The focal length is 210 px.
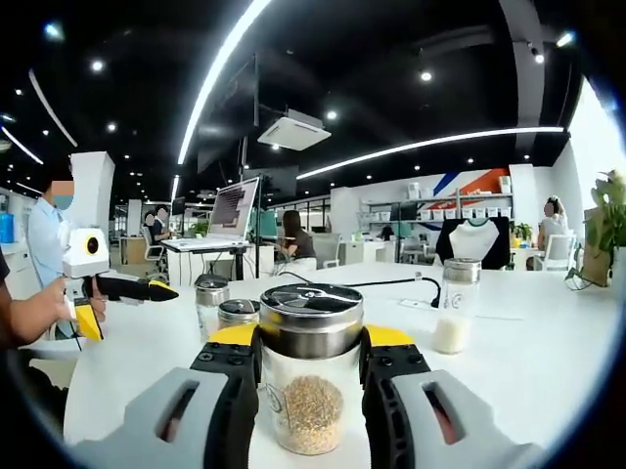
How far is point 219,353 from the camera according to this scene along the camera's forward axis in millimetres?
67

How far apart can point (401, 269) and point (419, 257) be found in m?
3.618

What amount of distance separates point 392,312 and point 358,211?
5.571 meters

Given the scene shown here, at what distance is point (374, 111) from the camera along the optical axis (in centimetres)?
290.5

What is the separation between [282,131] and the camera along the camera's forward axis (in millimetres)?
2920

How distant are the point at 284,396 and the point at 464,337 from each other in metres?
0.233

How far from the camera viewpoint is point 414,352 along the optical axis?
0.068 meters

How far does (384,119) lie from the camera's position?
3.103 m

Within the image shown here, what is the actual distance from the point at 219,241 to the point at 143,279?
45.2cm

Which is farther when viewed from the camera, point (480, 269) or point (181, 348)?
point (181, 348)

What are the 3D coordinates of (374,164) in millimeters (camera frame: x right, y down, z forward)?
(1702, -1860, 5153)

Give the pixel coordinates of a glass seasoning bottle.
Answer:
(311, 391)

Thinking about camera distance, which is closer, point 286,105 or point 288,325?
point 288,325

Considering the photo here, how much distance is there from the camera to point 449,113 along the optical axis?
8.152 feet

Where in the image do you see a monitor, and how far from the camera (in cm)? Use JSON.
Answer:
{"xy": [236, 216], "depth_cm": 75.0}

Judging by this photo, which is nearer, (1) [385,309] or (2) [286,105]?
(1) [385,309]

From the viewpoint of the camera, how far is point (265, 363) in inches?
3.61

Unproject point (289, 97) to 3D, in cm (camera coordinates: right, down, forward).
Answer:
(-32.7, -207.4, 262.8)

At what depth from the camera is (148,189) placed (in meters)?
5.384
